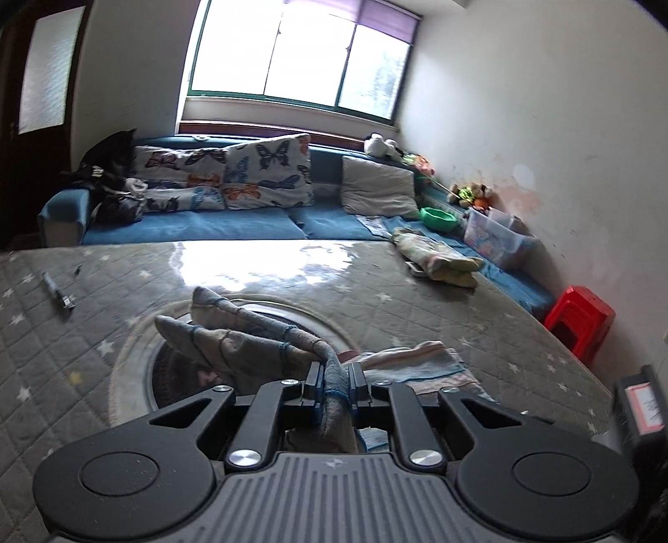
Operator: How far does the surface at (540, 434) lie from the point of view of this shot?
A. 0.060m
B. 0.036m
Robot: A
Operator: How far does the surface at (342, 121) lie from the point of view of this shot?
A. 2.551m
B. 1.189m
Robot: A
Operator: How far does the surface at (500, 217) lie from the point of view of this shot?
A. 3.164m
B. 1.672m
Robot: B
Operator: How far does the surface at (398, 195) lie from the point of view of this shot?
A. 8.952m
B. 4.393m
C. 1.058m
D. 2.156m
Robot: D
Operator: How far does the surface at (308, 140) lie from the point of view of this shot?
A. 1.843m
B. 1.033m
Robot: A
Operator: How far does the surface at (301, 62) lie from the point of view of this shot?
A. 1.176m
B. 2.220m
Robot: B
